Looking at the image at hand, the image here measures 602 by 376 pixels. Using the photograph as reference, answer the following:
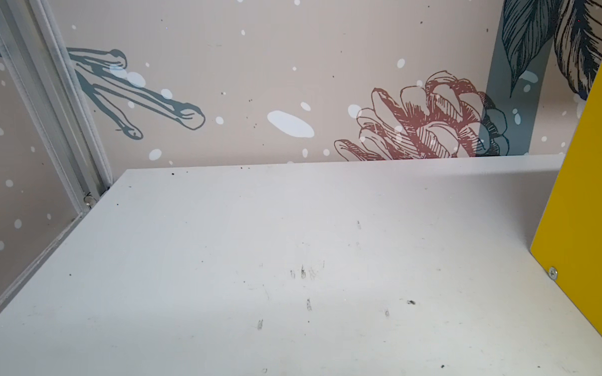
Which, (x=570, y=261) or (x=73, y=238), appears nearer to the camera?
(x=570, y=261)

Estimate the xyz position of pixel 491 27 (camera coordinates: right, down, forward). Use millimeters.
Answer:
(252, -196, 431)

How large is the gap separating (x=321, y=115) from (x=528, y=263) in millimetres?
310

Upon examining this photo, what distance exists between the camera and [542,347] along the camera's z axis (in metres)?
0.21

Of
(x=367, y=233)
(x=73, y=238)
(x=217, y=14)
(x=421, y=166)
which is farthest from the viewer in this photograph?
(x=421, y=166)

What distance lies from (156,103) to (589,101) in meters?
0.47

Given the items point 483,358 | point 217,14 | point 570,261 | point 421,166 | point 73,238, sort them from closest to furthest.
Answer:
point 483,358
point 570,261
point 73,238
point 217,14
point 421,166

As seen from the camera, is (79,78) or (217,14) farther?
(79,78)

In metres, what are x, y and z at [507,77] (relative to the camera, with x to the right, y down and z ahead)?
(0.292, -0.146, 0.455)

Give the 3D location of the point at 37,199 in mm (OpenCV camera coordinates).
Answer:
(-296, 16, 435)

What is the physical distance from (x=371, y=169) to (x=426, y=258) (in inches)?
7.14

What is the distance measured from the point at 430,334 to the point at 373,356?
0.156 feet

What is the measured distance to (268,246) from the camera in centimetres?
33.7

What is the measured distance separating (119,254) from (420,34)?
1.369 feet

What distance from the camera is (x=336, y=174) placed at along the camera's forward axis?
0.46 m

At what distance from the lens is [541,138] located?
488 mm

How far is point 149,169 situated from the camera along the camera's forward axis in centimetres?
49.4

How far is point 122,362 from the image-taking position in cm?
24.4

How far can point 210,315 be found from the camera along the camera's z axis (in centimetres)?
27.2

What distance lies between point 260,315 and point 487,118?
0.42m

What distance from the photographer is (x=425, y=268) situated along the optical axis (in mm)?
293

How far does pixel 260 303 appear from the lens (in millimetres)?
277

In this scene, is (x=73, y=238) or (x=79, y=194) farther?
(x=79, y=194)
